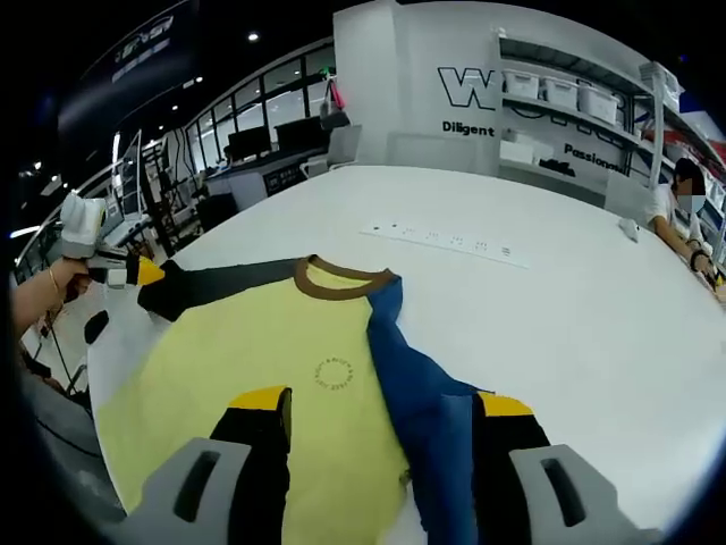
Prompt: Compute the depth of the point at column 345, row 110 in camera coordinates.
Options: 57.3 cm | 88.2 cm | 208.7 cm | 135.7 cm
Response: 208.7 cm

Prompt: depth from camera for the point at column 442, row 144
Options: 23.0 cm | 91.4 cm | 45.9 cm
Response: 91.4 cm

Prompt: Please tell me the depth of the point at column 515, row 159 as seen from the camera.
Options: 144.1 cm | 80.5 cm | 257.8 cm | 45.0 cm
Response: 144.1 cm

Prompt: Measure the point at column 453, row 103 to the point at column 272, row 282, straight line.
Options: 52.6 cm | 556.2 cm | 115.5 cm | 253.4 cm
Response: 253.4 cm

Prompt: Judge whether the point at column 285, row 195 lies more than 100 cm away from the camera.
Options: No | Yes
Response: No

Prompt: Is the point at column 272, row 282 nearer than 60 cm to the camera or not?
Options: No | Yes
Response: Yes

